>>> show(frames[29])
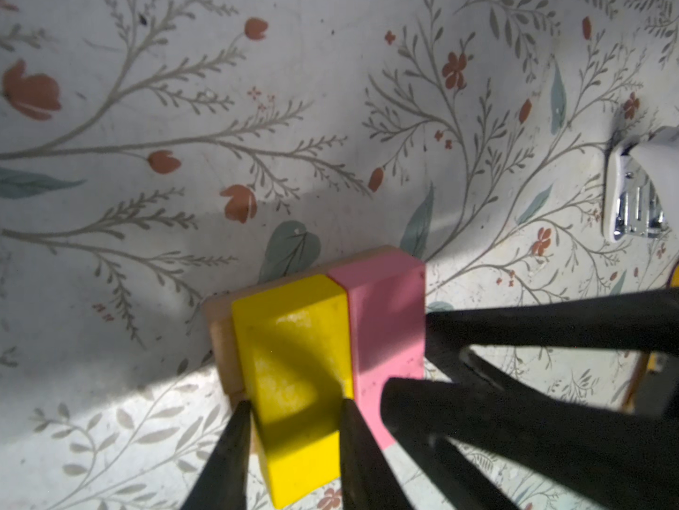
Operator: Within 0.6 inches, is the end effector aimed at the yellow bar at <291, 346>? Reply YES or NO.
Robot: NO
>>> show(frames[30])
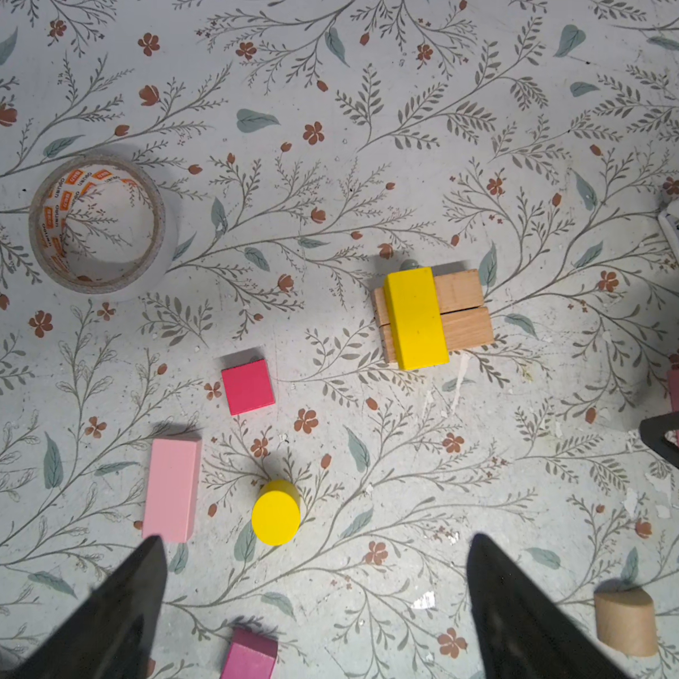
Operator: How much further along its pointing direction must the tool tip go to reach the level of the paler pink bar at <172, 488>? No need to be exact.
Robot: 5 inches
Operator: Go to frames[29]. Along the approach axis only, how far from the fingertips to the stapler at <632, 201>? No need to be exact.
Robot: 4 inches
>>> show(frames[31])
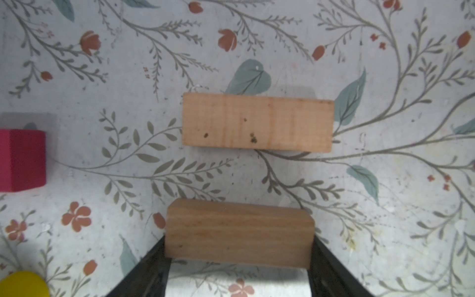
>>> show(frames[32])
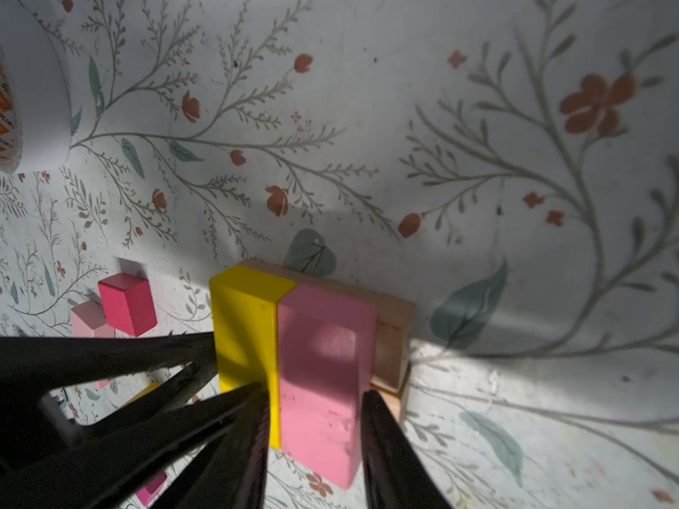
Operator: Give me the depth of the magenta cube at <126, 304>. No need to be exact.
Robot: 7 inches
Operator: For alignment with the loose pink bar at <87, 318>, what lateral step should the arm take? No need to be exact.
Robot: left by 6 inches
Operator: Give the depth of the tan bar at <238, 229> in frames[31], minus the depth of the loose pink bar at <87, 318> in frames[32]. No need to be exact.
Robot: -5 inches
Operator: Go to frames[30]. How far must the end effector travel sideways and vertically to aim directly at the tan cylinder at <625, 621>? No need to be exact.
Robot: right by 8 inches / down by 7 inches
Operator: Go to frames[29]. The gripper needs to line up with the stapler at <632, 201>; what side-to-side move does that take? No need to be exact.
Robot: right by 8 inches
